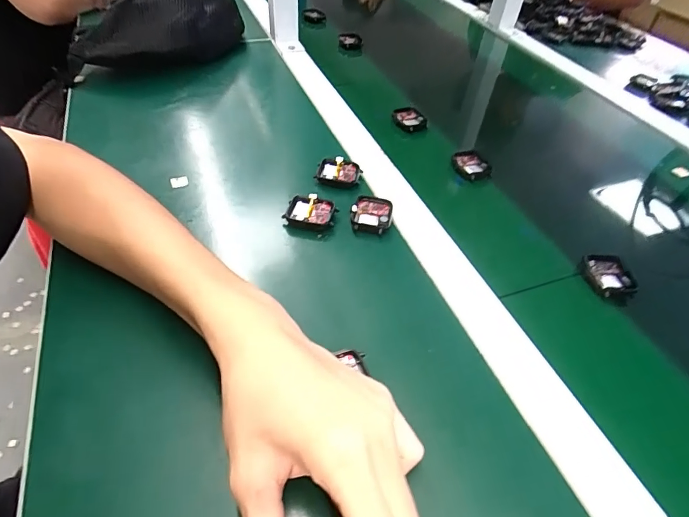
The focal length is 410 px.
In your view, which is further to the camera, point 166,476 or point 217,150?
point 217,150

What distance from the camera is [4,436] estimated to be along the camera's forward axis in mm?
954

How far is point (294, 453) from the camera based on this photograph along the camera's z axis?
0.20 m

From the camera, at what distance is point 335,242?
386 millimetres

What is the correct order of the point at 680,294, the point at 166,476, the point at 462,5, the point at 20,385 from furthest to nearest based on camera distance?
the point at 20,385
the point at 462,5
the point at 680,294
the point at 166,476

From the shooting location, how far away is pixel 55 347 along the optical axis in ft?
0.95

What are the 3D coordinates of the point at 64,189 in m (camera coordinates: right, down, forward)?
(-0.203, -0.050, 0.300)

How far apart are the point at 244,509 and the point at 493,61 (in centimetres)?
88.2

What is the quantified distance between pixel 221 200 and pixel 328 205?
34.8cm

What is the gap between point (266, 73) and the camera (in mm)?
615

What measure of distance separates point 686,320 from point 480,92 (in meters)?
0.62

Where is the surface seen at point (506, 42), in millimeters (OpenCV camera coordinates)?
(310, -414, 793)

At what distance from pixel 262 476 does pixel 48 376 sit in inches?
6.88

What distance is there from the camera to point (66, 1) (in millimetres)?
713

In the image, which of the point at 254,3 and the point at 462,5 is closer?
the point at 462,5

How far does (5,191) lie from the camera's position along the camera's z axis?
286 millimetres

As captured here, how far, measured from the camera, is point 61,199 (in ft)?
0.99

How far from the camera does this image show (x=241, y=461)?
0.21 m

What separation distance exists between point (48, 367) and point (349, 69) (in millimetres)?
691

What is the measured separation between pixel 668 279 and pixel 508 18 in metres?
0.58

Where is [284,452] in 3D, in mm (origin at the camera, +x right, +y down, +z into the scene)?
(-29, 94, 202)

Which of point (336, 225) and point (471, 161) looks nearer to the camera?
point (336, 225)

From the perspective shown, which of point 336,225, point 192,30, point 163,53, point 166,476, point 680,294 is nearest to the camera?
point 166,476
